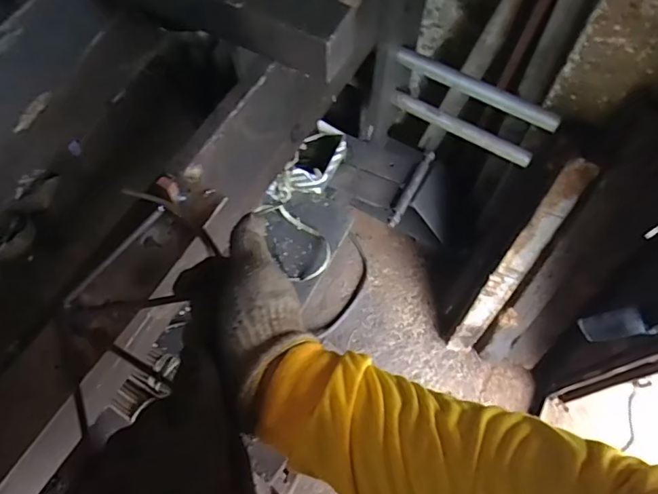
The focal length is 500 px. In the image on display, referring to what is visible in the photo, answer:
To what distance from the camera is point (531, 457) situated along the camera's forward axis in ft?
0.867

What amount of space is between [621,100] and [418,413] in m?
0.789

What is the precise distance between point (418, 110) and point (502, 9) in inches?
10.51

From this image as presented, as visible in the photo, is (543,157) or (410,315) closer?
(543,157)

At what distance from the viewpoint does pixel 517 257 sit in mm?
1028

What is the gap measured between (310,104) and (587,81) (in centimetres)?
52.5

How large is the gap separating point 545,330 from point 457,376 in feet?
0.820

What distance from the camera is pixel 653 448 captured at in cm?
90.2

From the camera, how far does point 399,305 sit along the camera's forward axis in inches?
53.96

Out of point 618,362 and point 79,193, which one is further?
point 79,193

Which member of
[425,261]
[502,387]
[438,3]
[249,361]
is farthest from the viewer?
[425,261]

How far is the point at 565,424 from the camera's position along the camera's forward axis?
4.122 ft

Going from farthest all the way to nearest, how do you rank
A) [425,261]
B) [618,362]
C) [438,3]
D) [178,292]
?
1. [425,261]
2. [438,3]
3. [618,362]
4. [178,292]

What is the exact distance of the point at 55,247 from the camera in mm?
1477

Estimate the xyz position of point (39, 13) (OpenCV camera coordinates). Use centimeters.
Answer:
(-30.4, -24.5, 52.2)

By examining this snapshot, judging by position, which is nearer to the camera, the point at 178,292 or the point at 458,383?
the point at 178,292

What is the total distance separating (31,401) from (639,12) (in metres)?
0.867

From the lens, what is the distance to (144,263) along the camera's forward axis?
0.380 m

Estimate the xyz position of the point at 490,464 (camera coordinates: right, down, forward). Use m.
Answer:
(0.086, 0.116, 0.265)

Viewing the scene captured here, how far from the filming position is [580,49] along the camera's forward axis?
0.802 m

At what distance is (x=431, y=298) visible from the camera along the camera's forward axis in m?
1.376

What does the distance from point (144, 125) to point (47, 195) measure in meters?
0.349

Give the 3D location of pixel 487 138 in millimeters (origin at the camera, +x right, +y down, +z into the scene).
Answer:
(265, -182, 831)
